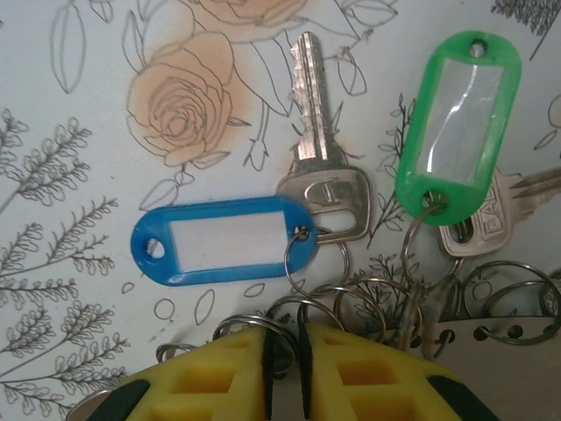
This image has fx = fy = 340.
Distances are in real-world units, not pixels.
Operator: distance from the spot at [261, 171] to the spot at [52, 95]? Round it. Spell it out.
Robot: Six centimetres.
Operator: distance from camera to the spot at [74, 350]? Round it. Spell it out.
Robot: Ten centimetres.
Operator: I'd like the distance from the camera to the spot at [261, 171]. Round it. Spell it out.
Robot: Nine centimetres.
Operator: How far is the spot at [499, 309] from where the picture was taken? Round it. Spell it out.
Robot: Ten centimetres.
